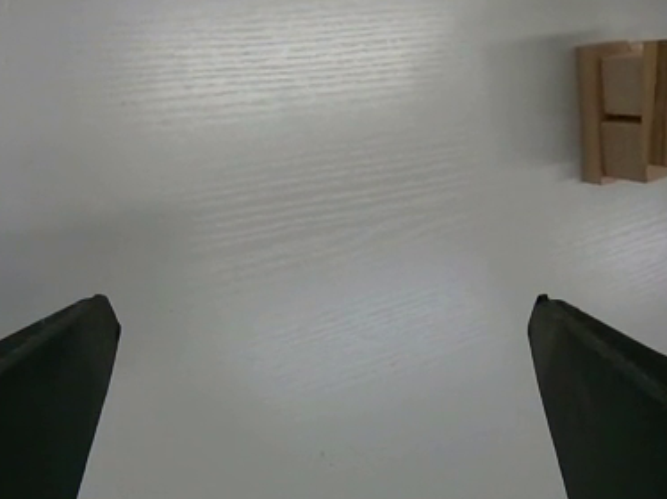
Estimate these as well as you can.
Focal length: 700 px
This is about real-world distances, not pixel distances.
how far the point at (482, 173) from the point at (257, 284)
0.129 metres

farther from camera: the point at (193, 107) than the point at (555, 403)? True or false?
True

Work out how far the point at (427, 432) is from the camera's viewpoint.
0.378 metres

